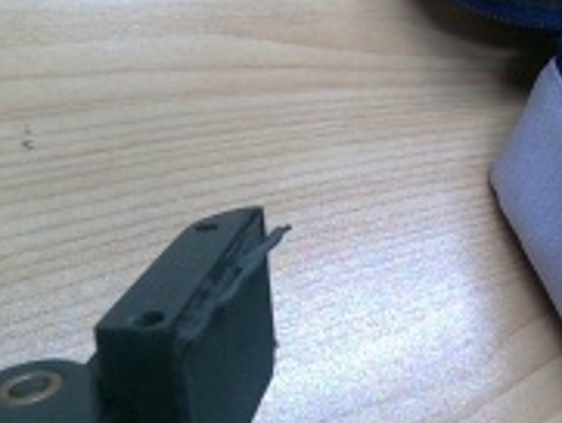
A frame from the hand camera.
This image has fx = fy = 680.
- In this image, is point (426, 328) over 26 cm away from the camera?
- No
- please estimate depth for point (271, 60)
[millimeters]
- Approx. 196 mm
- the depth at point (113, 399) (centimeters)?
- Approx. 7.9 cm
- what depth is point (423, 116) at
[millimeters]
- Approx. 197 mm
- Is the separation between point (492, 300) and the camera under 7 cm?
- No
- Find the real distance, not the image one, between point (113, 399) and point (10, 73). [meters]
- Approx. 0.118 m
